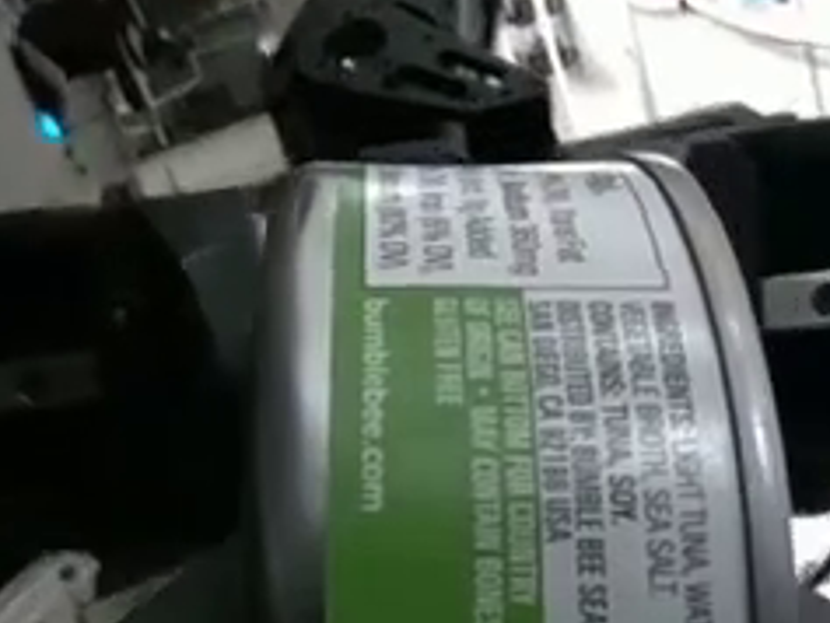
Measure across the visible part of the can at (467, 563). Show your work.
Real span ≈ 3.2 cm
Edge pixels: (264, 563), (789, 563)
Span in pixels = 789 − 264 = 525 px
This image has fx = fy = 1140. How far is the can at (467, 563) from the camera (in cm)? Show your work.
Distance from the camera = focal length × real span / span in pixels = 1140 × 3.2 / 525 = 6.9 cm
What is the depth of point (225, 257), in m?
0.165
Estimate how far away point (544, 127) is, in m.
0.298
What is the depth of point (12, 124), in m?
1.117
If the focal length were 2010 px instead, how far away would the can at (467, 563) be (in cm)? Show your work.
Distance from the camera = focal length × real span / span in pixels = 2010 × 3.2 / 525 = 12.3 cm
